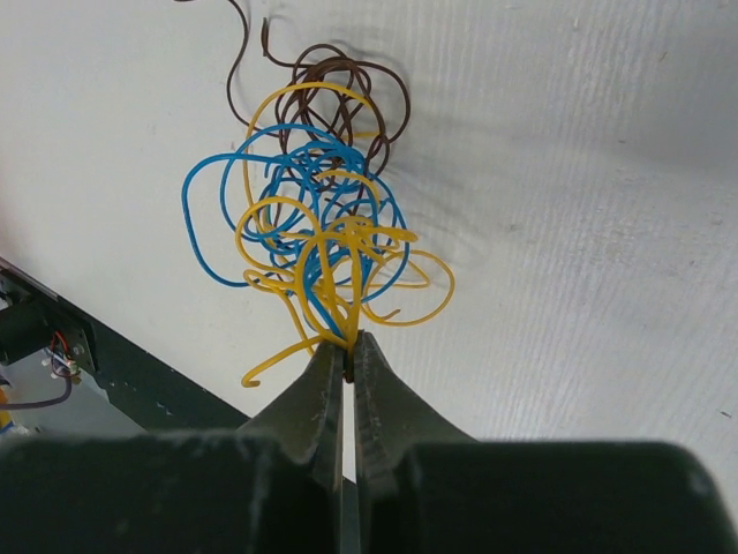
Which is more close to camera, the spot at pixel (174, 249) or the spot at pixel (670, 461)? the spot at pixel (670, 461)
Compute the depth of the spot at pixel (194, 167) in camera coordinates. around 32.8 cm
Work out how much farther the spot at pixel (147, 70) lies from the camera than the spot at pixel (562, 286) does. around 9.6 cm
